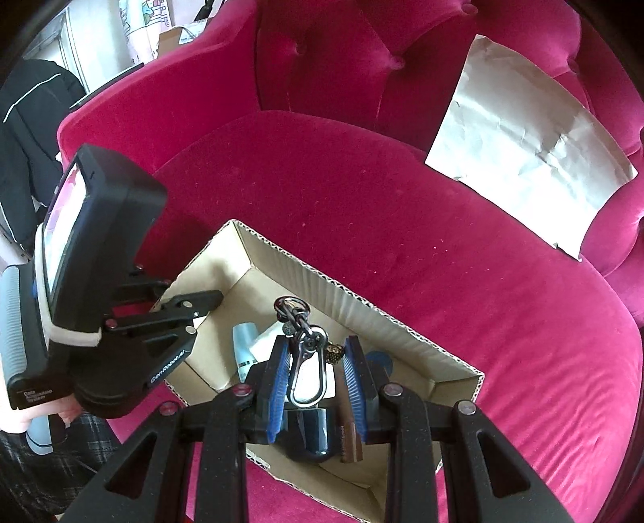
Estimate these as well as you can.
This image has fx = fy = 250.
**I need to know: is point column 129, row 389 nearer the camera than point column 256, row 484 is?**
yes

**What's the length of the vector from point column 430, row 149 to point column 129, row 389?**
44.6 cm

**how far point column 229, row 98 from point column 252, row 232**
40.8 cm

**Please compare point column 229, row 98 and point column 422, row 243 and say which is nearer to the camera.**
point column 422, row 243

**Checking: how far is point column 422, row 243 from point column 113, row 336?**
27.3 cm

